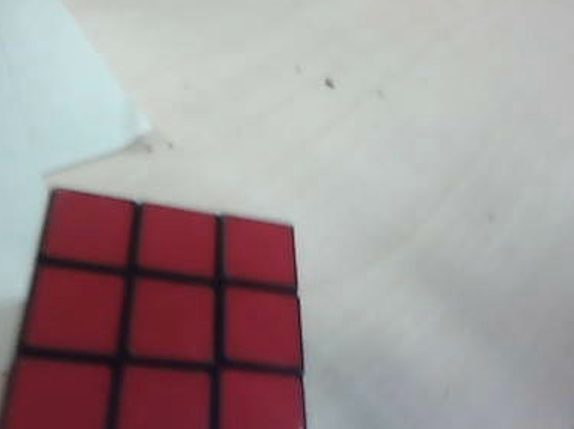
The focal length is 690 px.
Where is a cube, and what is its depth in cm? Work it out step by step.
Pixel: (151, 417)
Opposite edges: (15, 353), (304, 397)
Size in the image = √((304 − 15)² + (397 − 353)²) = 292 px
True size ≈ 5.6 cm
Depth = focal length × true size / size in the image = 690 × 5.6 / 292 = 13.2 cm
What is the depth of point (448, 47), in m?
0.335
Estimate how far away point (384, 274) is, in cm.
23.9
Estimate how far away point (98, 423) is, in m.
0.124
